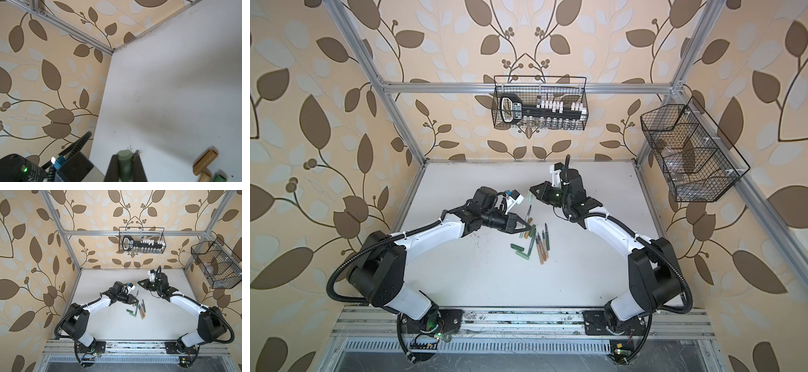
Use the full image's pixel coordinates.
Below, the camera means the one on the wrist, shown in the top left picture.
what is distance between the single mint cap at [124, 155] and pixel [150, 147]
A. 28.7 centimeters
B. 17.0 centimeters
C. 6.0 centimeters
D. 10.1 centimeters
A.

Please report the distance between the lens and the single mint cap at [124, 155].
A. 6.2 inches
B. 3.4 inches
B.

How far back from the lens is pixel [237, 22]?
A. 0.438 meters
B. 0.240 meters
B.

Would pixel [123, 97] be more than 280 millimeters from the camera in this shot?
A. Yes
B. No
A.

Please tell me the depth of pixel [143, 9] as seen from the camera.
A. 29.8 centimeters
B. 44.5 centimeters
B.

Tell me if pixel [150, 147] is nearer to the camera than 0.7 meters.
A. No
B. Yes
B.

